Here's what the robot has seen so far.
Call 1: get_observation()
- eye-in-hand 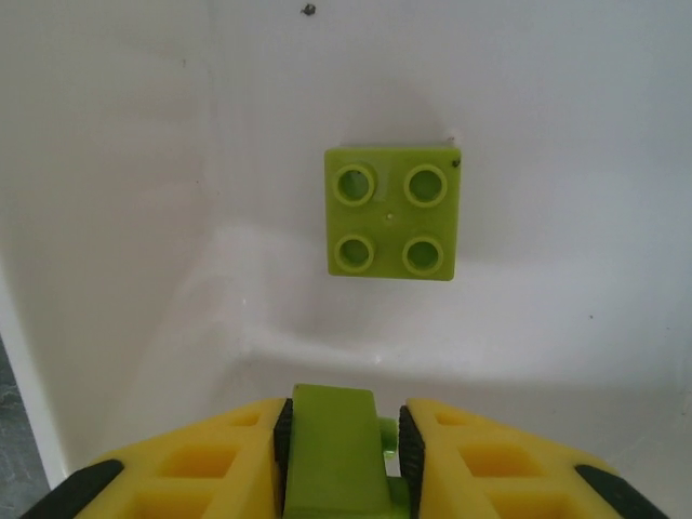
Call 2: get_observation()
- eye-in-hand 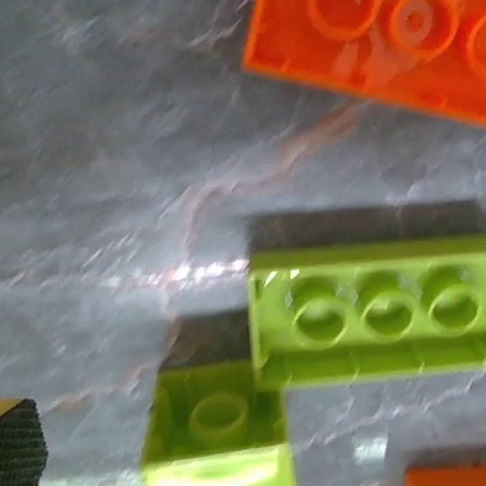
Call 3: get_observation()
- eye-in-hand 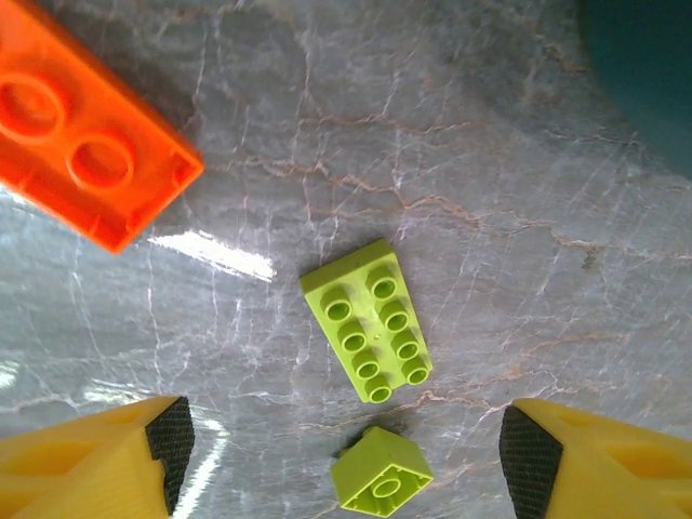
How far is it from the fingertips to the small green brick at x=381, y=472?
about 10 centimeters
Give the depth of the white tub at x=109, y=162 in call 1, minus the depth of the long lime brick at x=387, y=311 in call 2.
-5 centimeters
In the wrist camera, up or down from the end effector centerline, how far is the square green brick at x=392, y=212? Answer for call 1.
4 centimeters up
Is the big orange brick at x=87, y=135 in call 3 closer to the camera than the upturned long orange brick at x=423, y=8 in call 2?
yep
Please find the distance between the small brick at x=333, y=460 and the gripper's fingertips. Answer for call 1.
about 1 centimeter
